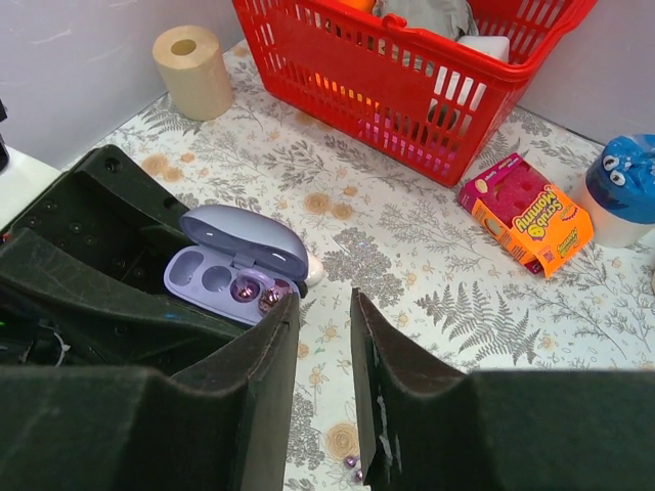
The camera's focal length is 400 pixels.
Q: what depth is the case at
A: 17.7 cm
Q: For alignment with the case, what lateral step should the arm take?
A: Left 3.9 cm
